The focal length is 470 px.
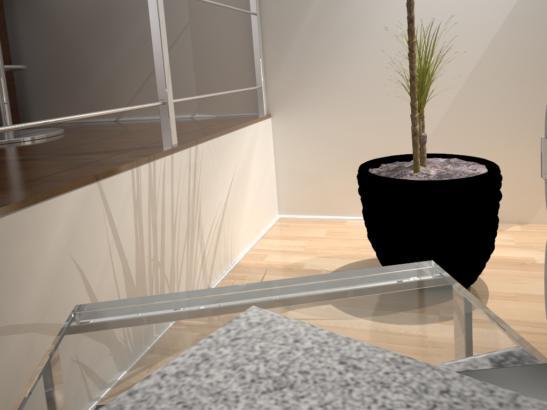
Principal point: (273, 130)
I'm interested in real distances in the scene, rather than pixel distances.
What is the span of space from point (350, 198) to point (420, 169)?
0.64 m

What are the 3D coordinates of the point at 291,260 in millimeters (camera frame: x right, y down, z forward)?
(60, 435, 1563)

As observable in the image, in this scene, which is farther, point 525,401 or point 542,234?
point 542,234

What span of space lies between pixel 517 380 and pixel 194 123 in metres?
1.69

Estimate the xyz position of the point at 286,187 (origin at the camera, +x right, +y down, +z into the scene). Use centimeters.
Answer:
(6, 24, 200)

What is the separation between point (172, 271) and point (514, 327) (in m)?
0.83

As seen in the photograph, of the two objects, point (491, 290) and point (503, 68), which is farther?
point (503, 68)

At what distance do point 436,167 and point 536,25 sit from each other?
720 mm

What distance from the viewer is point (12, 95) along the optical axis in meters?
2.27

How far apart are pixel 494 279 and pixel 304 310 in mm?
1085

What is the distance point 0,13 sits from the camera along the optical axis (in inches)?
87.4

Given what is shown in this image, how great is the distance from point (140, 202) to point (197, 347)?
886mm

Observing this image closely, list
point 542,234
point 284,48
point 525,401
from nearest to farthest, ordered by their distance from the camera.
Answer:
point 525,401 → point 542,234 → point 284,48

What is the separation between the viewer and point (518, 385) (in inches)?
8.2

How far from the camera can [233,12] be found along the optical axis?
6.45 feet

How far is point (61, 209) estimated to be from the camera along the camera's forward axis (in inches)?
33.2

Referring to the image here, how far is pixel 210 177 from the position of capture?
1.42 m

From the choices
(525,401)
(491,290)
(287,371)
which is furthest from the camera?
(491,290)

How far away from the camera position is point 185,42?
6.74 ft

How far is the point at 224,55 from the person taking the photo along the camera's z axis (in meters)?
2.00

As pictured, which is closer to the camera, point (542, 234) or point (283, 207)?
point (542, 234)

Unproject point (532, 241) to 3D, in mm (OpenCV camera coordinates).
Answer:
(866, 373, 1566)

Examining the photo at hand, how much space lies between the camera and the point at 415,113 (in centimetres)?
126
